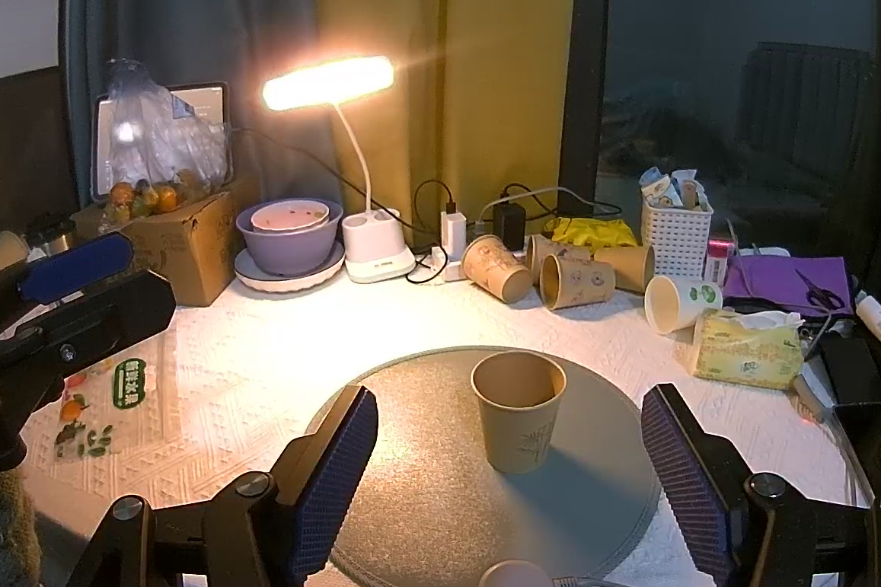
What's the overall length of the paper cup at column 517, row 387? In metres, please. No need to be exact. Answer: 0.10 m
Can the hand, opened 0.04 m, get around the paper cup at column 517, row 387? (Y/N) Answer: N
What's the camera depth reading for the small green sticker at column 128, row 378? In metres, please. No need to be exact. Answer: 0.39 m
